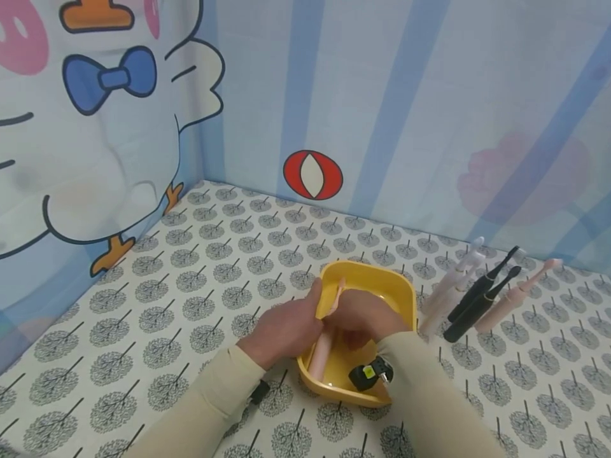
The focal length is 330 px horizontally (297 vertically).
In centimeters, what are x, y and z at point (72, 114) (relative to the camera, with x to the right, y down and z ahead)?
(-28.0, -15.2, 41.1)

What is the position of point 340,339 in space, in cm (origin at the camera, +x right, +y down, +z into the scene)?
(5.6, 19.4, 52.1)

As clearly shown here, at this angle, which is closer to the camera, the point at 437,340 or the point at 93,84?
the point at 93,84

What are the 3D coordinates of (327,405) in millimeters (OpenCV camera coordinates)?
(31, 269, 452)

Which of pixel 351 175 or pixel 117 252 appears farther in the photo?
pixel 351 175

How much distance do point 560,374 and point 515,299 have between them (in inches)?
6.85

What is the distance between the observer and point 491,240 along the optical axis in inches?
29.43

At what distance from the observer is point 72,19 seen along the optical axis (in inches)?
15.04

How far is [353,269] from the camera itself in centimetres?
57.0

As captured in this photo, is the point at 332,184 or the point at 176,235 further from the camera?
the point at 332,184

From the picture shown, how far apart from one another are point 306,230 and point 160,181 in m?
0.31

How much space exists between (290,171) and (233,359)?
1.627ft

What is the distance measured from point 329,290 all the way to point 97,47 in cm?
50.8

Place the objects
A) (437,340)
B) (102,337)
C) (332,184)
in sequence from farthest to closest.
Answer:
(332,184) → (437,340) → (102,337)

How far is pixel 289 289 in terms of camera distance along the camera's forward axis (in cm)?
59.7

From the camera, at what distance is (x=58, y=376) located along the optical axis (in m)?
0.44

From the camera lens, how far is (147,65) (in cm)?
49.5

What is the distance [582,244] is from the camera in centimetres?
69.7

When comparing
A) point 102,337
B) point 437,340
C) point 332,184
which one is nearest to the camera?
point 102,337

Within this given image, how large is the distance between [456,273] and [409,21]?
44.2 centimetres

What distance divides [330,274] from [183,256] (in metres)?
0.28

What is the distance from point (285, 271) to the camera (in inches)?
24.67

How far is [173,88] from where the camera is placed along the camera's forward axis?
24.40 inches
